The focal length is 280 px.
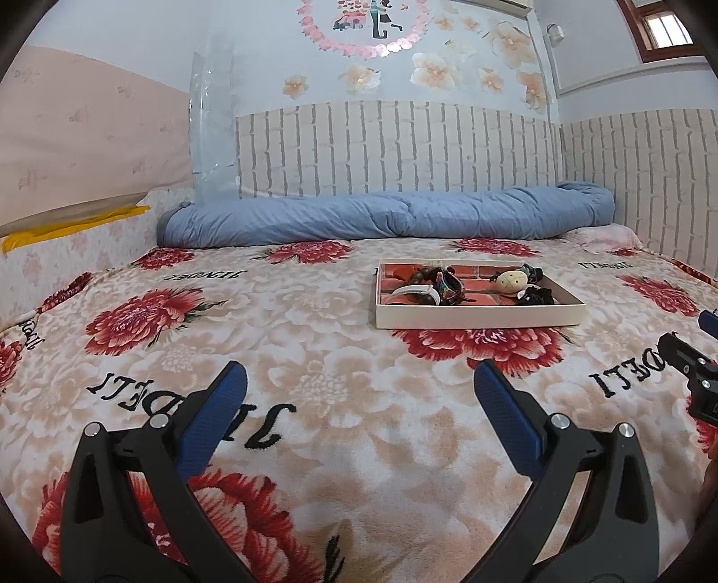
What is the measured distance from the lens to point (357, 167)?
1254 mm

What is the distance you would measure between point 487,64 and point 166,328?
1.75 metres

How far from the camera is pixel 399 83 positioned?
1.10 meters

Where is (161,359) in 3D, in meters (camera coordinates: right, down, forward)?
(-0.251, 0.094, 0.278)

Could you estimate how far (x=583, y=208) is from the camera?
0.82 meters

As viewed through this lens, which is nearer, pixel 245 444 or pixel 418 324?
pixel 245 444

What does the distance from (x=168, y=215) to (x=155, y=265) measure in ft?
1.02

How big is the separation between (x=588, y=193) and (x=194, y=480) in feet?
4.77

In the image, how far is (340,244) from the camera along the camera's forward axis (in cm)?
88.9

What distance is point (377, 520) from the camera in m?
0.12

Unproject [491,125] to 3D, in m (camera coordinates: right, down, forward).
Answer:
(0.696, -0.838, 1.158)

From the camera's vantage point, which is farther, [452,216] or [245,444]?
[452,216]

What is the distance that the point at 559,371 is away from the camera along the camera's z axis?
0.24 meters

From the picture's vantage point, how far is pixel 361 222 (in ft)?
3.00

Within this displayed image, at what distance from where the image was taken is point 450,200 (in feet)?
3.19

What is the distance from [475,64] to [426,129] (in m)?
0.54

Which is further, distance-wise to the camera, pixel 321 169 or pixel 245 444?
pixel 321 169

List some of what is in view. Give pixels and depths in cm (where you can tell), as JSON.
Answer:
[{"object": "white bangle", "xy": [415, 290]}, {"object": "shallow cream tray", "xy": [476, 315], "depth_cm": 33.7}, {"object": "rolled blue quilt", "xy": [386, 220], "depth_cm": 91.3}]
